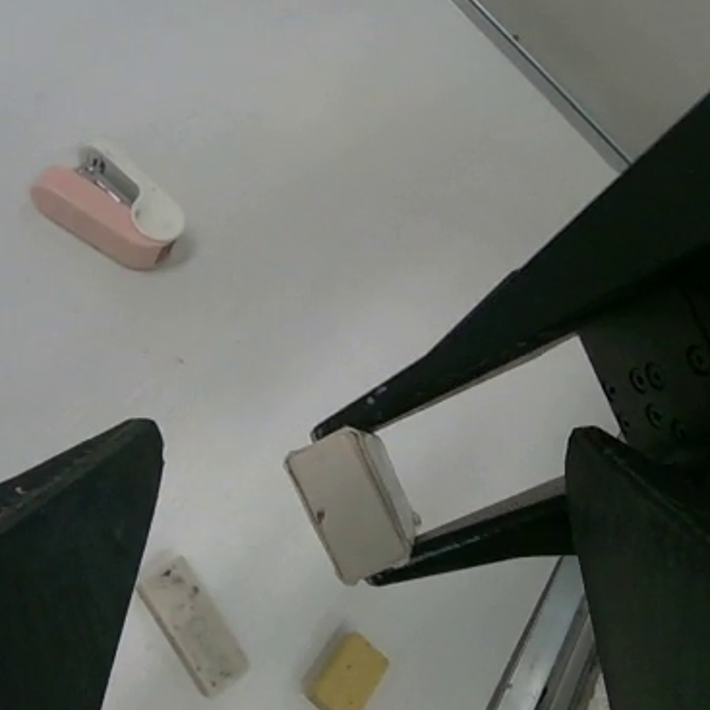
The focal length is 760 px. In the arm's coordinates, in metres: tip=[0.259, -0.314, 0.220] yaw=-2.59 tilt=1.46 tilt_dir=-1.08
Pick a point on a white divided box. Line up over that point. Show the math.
White divided box: pixel (362, 515)
Going straight down, the gripper lands at: (346, 447)
Offset right in the image ~ 0.007 m
Offset up in the image ~ -0.012 m
Image right, in the arm's axes = (cos(yaw), sin(yaw)) = (cos(-2.59), sin(-2.59)) = (-0.852, -0.524)
Image up, in the arm's axes = (-sin(yaw), cos(yaw)) = (0.524, -0.852)
Move = offset right * image right + offset up * image up = 0.007 * (-0.852, -0.524) + (-0.012) * (0.524, -0.852) = (-0.012, 0.007) m
Goal = tip + move = (0.259, -0.314) + (-0.012, 0.007) = (0.247, -0.307) m
Length of the move = sqrt((-0.012)**2 + 0.007**2) = 0.014 m
Lined up before moving (within 0.02 m)? 0.014 < 0.02, so yes
